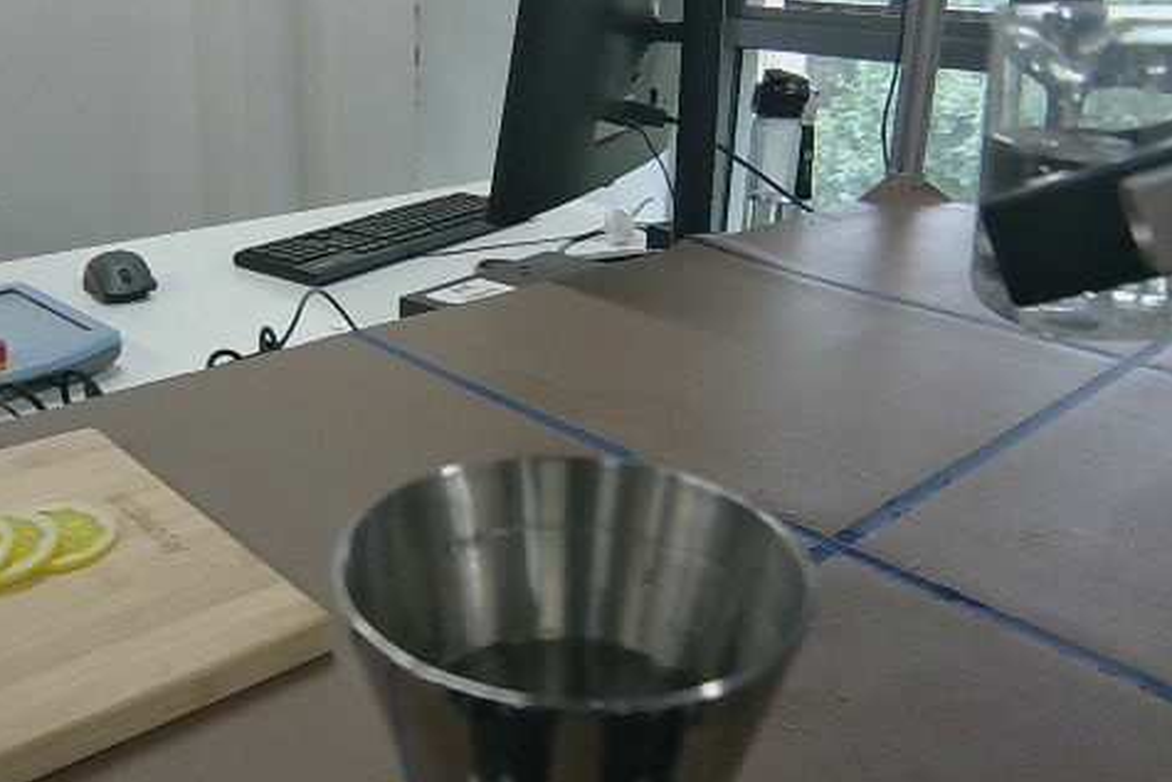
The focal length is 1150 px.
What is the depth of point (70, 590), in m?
0.48
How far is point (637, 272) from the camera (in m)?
1.01
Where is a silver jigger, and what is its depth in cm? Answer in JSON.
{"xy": [640, 677], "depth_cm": 19.3}
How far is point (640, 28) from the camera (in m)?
1.16
